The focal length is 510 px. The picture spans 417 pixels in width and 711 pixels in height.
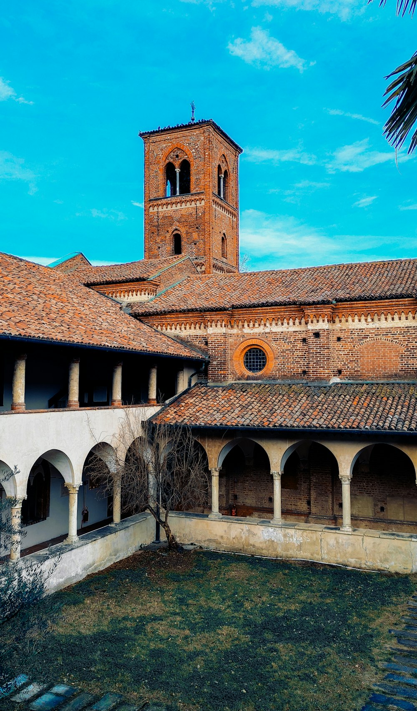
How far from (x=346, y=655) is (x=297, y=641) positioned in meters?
0.84

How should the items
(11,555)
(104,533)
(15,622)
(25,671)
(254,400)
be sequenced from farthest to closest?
(254,400) → (104,533) → (11,555) → (25,671) → (15,622)

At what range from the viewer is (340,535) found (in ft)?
41.3

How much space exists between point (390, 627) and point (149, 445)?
24.5 feet

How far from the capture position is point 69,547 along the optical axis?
438 inches

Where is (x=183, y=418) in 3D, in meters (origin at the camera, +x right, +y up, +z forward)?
(-0.70, -1.75, 14.19)

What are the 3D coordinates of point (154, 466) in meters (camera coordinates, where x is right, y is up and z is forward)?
(-1.39, -2.83, 13.12)

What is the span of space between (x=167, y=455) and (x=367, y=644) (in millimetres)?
6883

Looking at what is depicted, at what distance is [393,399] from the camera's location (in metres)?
13.6

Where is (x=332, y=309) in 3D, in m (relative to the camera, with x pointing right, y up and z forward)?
(3.78, 1.40, 15.71)

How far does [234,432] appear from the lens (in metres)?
14.1

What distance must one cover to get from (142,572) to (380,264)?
1277 centimetres

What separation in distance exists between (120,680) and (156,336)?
10177 millimetres

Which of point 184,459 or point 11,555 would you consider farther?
point 184,459

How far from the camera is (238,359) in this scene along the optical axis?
55.9 ft

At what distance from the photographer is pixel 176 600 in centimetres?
1042

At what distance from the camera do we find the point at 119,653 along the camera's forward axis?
27.0 feet

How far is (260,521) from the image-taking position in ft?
44.7

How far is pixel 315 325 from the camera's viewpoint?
15836 millimetres

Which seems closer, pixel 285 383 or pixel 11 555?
pixel 11 555

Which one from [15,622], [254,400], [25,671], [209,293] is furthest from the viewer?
[209,293]

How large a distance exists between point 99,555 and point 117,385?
4137mm

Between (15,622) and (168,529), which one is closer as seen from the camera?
(15,622)
